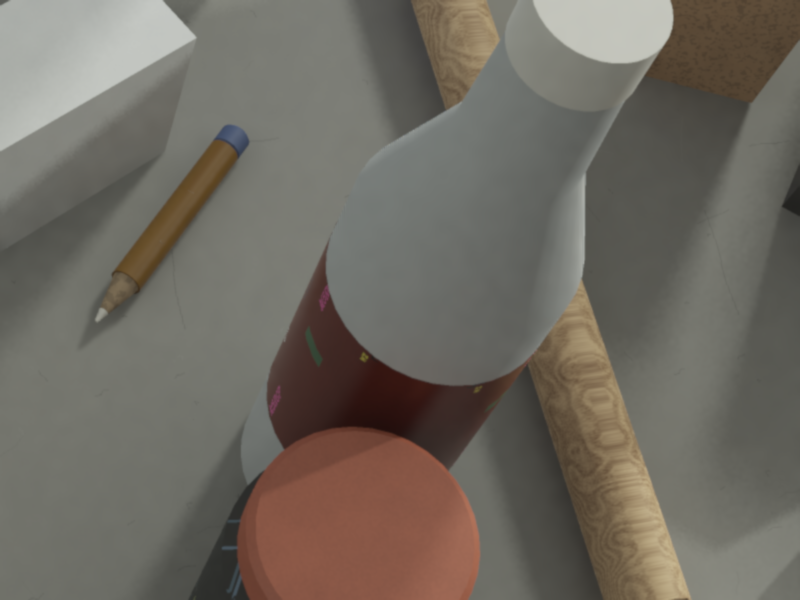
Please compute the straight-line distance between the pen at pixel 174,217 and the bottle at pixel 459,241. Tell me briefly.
My estimate is 18.3 centimetres.
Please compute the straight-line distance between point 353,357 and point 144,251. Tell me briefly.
My estimate is 13.3 centimetres.
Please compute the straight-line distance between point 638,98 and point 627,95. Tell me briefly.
My estimate is 28.9 centimetres.
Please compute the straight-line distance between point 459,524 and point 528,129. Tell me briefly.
My estimate is 11.3 centimetres.
